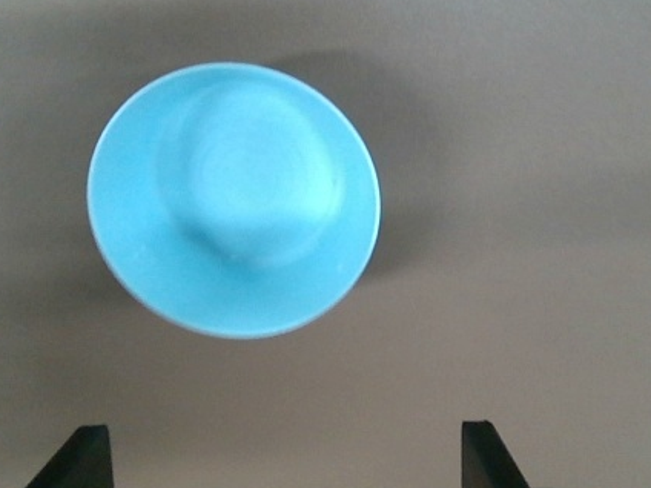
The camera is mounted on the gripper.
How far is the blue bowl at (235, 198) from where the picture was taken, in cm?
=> 28.9 centimeters.
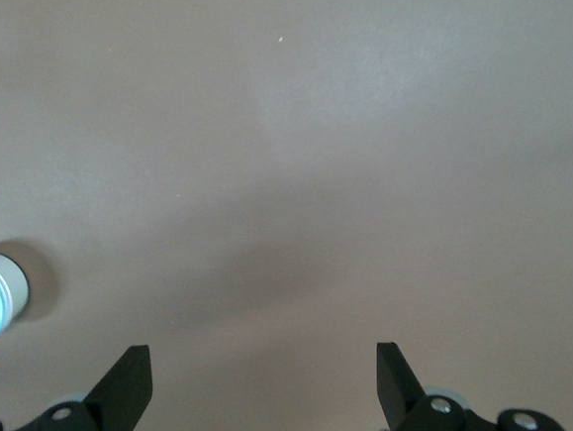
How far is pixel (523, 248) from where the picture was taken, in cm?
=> 46.7 centimeters.
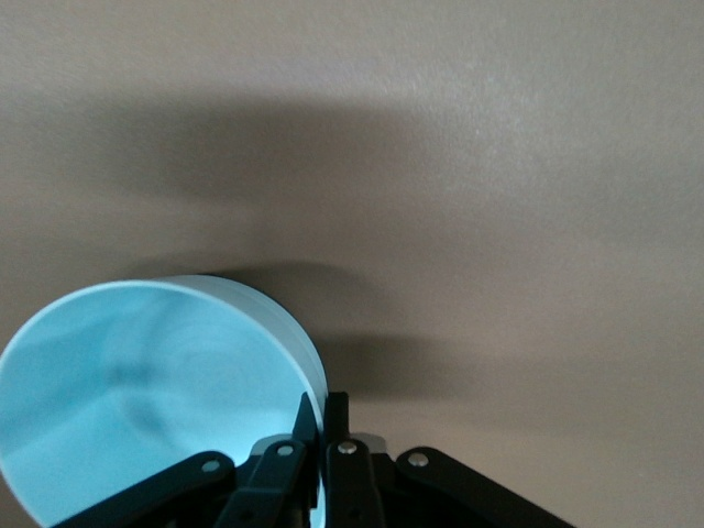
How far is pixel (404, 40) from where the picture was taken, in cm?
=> 14.3 centimeters.
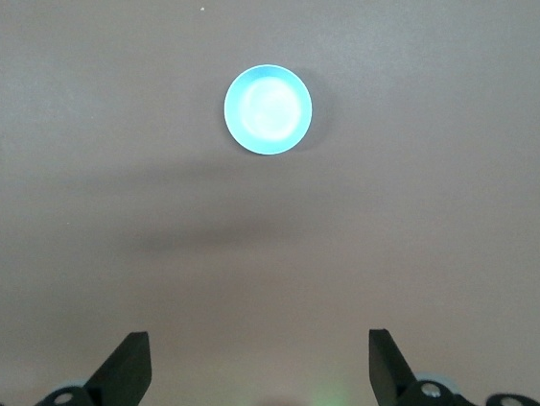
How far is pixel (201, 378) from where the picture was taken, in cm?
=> 67.0 centimeters.
